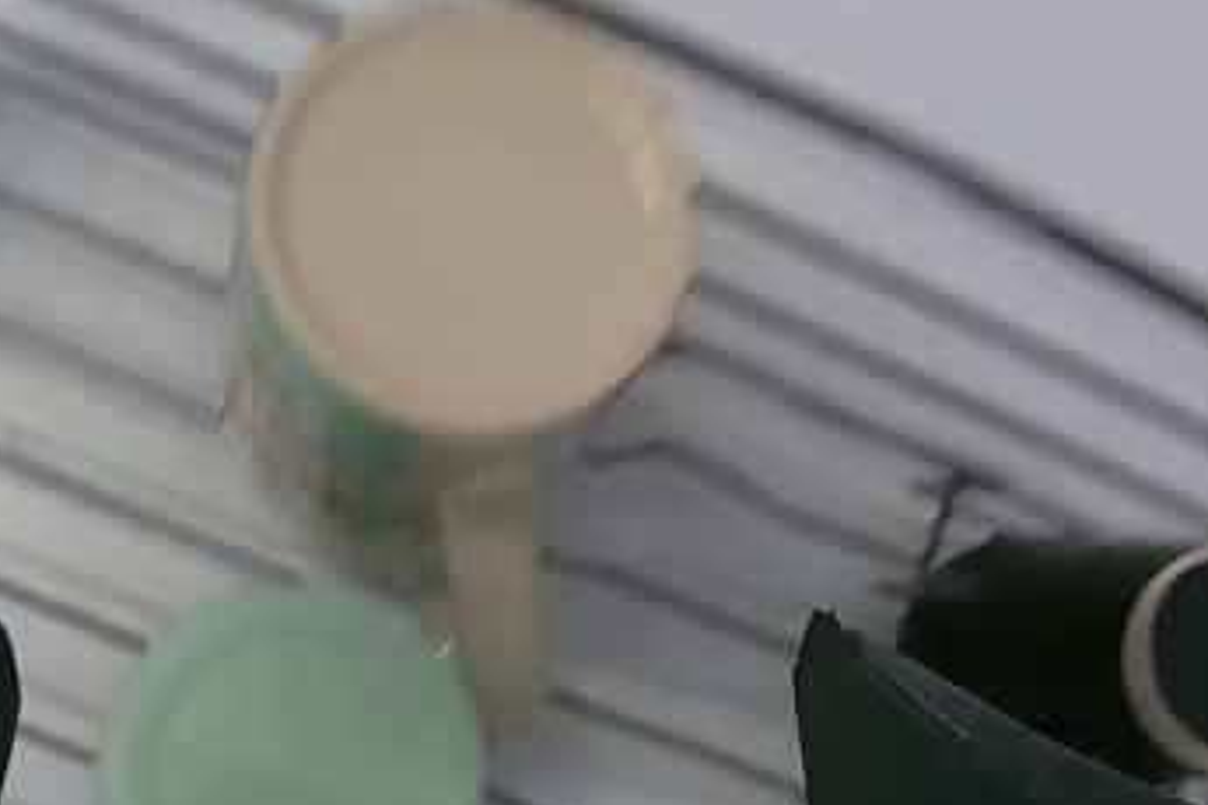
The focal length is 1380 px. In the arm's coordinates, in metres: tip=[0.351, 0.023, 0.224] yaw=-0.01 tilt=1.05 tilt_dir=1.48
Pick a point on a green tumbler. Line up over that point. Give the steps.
Green tumbler: at (288, 775)
Going straight down, the gripper lands at: (358, 673)
Gap right in the image ≈ -0.011 m
Gap up in the image ≈ -0.016 m
Image right, in the arm's axes = (cos(yaw), sin(yaw)) = (cos(-0.01), sin(-0.01)) = (1.000, -0.010)
Image up, in the arm's axes = (-sin(yaw), cos(yaw)) = (0.010, 1.000)
Move = gap right × image right + gap up × image up = -0.011 × (1.000, -0.010) + (-0.016) × (0.010, 1.000) = (-0.011, -0.016) m
Goal = tip + move = (0.351, 0.023) + (-0.011, -0.016) = (0.340, 0.007) m
Distance to move = √((-0.011)² + (-0.016)²) = 0.019 m
Lined up before moving (within 0.02 m)? 0.019 < 0.02, so yes
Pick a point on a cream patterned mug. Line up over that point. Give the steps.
Cream patterned mug: at (467, 229)
Going straight down, the gripper lands at: (358, 673)
Gap right in the image ≈ 0.016 m
Gap up in the image ≈ 0.070 m
Image right, in the arm's axes = (cos(yaw), sin(yaw)) = (cos(-0.01), sin(-0.01)) = (1.000, -0.010)
Image up, in the arm's axes = (-sin(yaw), cos(yaw)) = (0.010, 1.000)
Move = gap right × image right + gap up × image up = 0.016 × (1.000, -0.010) + 0.070 × (0.010, 1.000) = (0.017, 0.070) m
Goal = tip + move = (0.351, 0.023) + (0.017, 0.070) = (0.368, 0.093) m
Distance to move = √(0.017² + 0.070²) = 0.072 m
Lined up before moving (within 0.02 m)? 0.072 ≥ 0.02, so no
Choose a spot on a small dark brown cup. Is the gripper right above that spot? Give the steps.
Small dark brown cup: at (1122, 652)
Going straight down, the gripper lands at: (358, 673)
Gap right in the image ≈ 0.167 m
Gap up in the image ≈ 0.007 m
Image right, in the arm's axes = (cos(yaw), sin(yaw)) = (cos(-0.01), sin(-0.01)) = (1.000, -0.010)
Image up, in the arm's axes = (-sin(yaw), cos(yaw)) = (0.010, 1.000)
Move = gap right × image right + gap up × image up = 0.167 × (1.000, -0.010) + 0.007 × (0.010, 1.000) = (0.167, 0.005) m
Goal = tip + move = (0.351, 0.023) + (0.167, 0.005) = (0.518, 0.028) m
Distance to move = √(0.167² + 0.005²) = 0.167 m
Lined up (within 0.02 m)? 0.167 ≥ 0.02, so no
